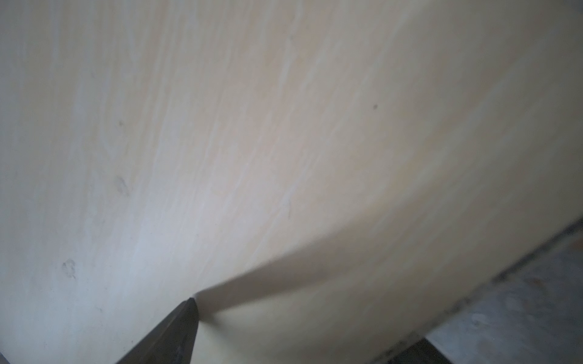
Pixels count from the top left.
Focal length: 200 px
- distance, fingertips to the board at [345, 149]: 7 cm
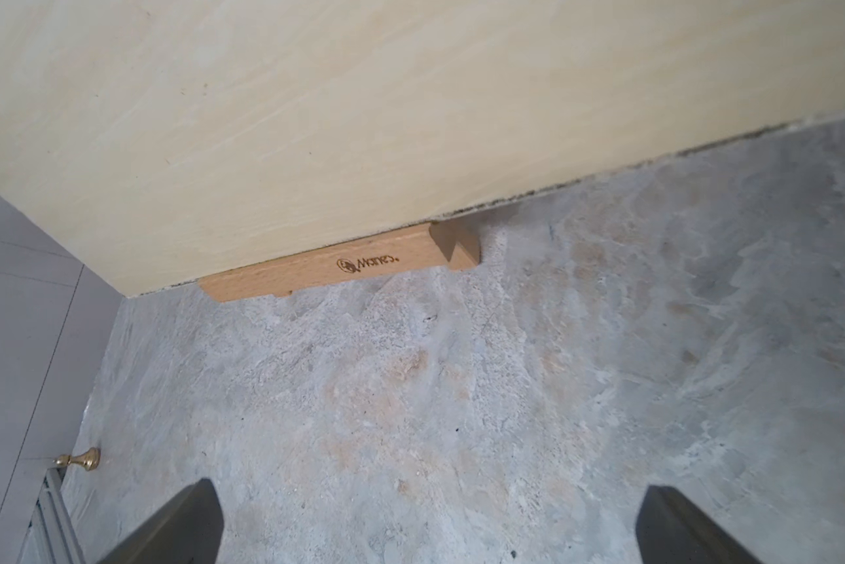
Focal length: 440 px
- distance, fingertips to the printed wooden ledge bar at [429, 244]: 12 cm
